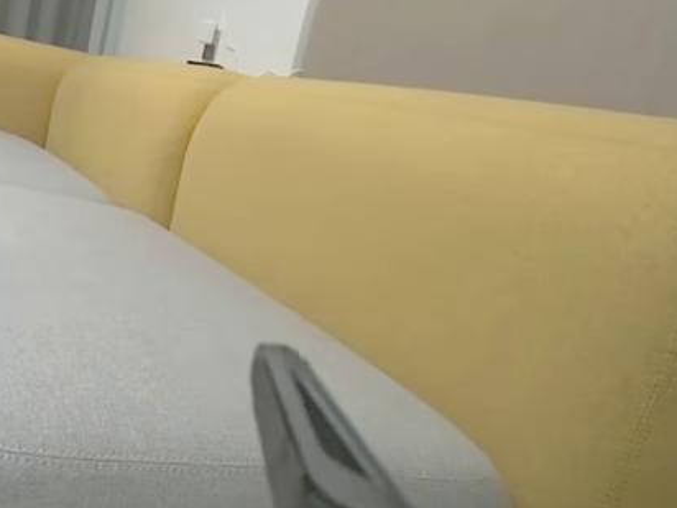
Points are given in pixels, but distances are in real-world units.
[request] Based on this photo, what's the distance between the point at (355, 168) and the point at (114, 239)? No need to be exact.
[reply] ~14 in
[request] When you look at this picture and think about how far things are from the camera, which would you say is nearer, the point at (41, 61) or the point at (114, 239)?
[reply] the point at (114, 239)
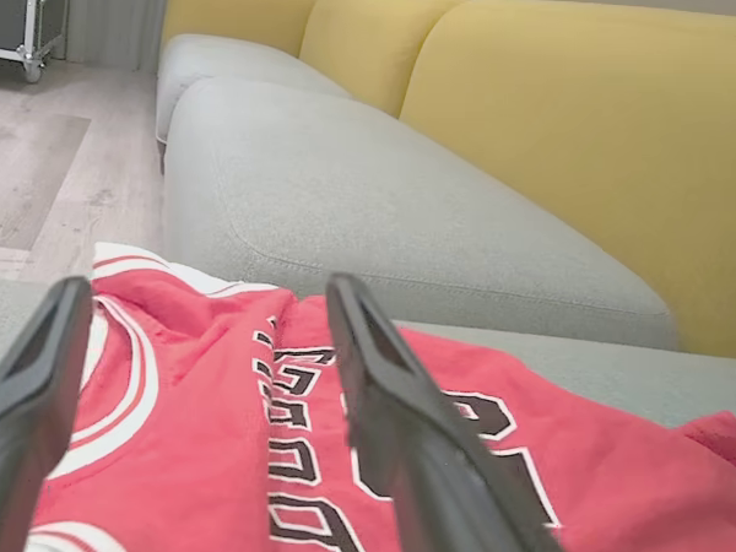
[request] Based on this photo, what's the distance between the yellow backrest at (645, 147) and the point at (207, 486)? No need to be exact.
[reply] ~35 in
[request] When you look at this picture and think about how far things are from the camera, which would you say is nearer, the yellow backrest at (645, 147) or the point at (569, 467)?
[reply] the point at (569, 467)
